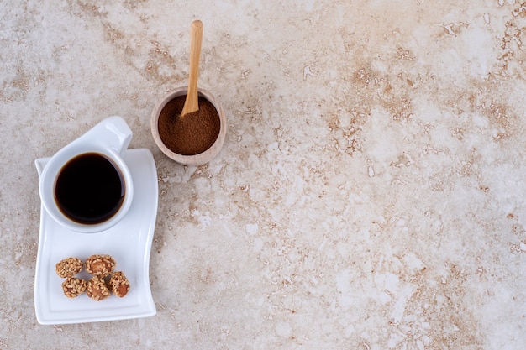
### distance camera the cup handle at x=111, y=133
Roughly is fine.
67 centimeters

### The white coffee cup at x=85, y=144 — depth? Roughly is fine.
68 centimeters

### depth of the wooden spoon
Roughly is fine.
66 centimeters

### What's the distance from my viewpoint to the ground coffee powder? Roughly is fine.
71 centimeters

